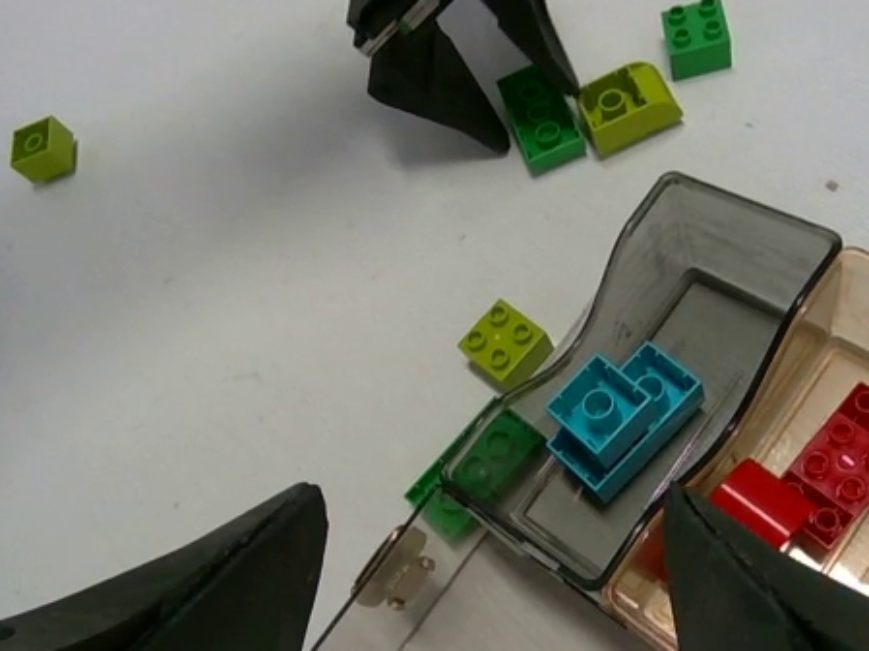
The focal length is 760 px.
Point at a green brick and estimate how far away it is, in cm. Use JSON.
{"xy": [548, 136], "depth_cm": 40.6}
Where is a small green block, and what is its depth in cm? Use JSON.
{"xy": [45, 146], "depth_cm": 49.9}
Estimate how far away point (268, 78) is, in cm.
49.5
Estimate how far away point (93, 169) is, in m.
0.51
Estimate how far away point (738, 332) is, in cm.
34.6
